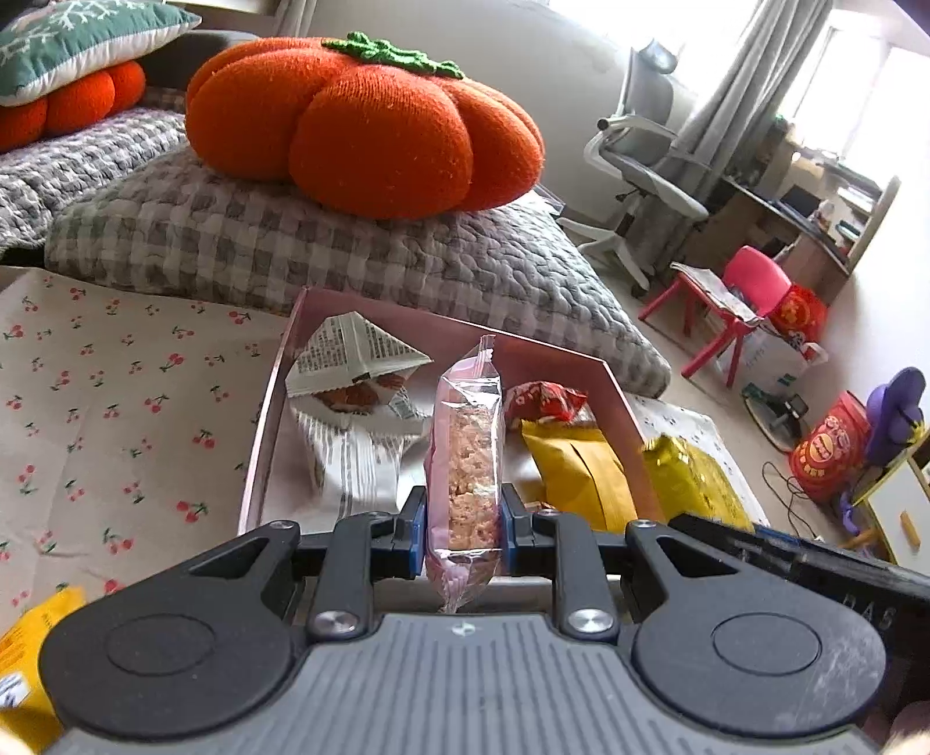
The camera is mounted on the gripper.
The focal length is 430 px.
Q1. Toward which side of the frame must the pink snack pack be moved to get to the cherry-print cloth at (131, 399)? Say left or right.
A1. left

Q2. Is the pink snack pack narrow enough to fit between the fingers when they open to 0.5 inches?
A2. no

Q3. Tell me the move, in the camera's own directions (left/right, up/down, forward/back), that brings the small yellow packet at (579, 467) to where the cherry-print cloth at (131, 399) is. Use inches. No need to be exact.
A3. left: 11, up: 2 and back: 2

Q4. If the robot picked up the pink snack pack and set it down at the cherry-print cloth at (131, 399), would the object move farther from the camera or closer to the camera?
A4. farther

